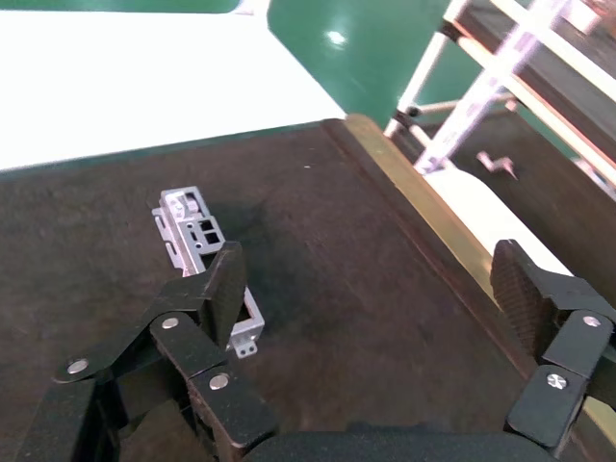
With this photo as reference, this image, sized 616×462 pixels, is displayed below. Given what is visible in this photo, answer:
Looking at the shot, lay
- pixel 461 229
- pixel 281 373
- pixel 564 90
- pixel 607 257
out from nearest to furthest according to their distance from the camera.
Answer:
pixel 281 373 < pixel 461 229 < pixel 564 90 < pixel 607 257

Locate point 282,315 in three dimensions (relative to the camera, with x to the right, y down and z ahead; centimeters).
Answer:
(-1.8, 6.2, 30.9)

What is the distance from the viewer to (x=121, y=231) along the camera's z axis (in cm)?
31.8

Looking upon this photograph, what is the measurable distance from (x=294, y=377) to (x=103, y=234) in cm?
17.0

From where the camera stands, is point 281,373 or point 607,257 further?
point 607,257

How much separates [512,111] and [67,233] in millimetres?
1544

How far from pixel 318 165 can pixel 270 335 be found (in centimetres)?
18.3

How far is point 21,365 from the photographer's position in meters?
0.253

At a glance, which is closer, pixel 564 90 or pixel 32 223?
pixel 32 223

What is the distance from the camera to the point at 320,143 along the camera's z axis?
0.429 metres

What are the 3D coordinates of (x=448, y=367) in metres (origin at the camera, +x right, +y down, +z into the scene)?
(0.111, 0.108, 0.322)

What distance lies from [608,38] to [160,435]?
157.5 centimetres

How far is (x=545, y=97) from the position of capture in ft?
2.746

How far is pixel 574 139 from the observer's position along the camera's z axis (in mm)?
808

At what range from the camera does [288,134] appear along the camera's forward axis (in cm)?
42.6

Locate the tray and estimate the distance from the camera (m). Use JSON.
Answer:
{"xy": [348, 222], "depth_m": 0.378}

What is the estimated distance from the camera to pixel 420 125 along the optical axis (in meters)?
1.197

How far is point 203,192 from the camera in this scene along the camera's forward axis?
14.05 inches
